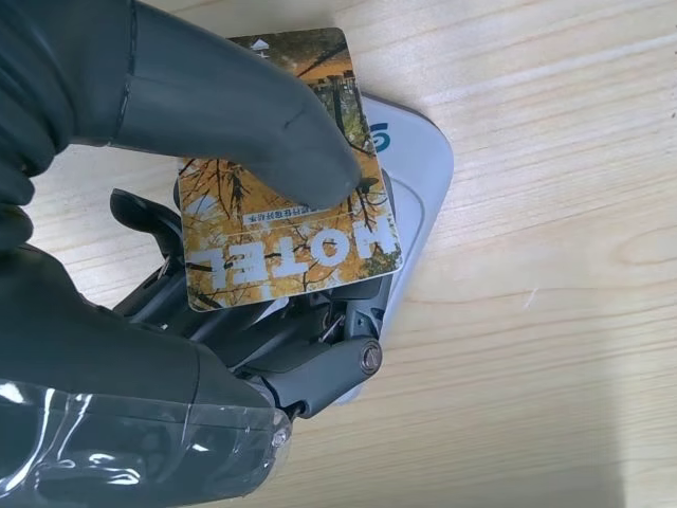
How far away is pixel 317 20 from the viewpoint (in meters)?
0.161

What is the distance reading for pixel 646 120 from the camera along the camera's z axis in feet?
0.584

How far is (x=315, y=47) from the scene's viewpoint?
0.146 metres

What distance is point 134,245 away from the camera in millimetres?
204

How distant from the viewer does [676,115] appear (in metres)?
0.178

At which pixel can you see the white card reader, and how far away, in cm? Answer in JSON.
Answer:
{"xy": [422, 169], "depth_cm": 18.0}

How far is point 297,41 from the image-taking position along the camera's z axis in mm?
146
